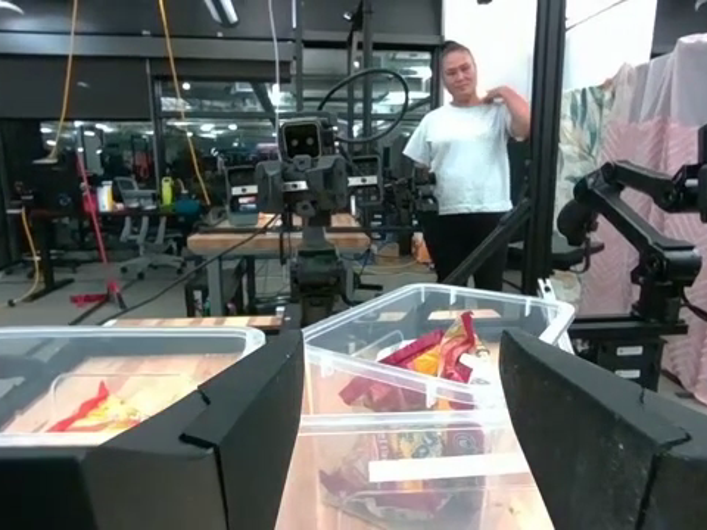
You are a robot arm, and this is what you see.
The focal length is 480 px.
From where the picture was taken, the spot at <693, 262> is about 0.821 m away.
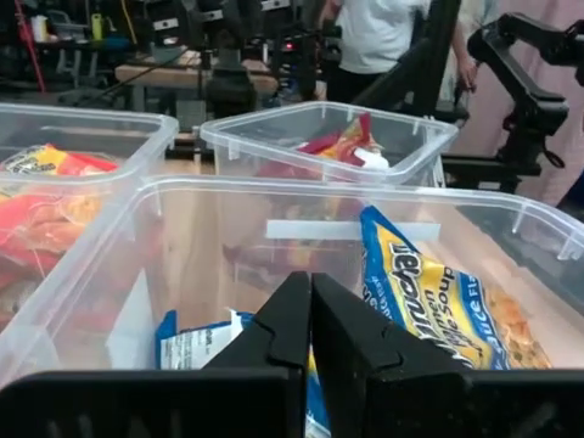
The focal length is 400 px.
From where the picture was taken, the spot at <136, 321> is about 0.217 m away.
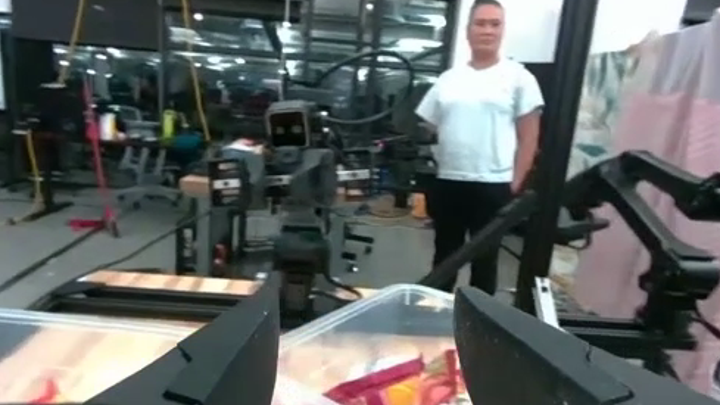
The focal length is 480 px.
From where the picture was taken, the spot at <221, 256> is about 2.706 m away.
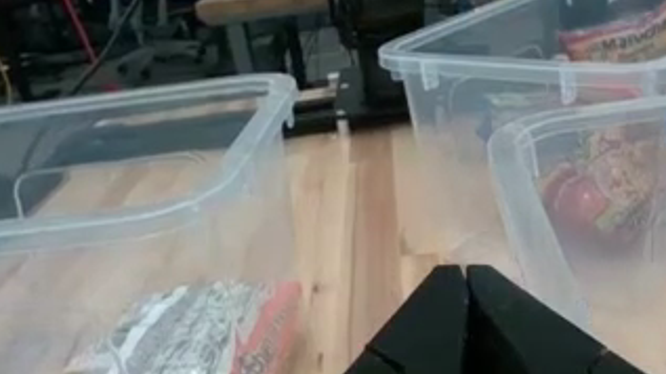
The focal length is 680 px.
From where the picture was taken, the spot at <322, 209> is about 0.602 m away.
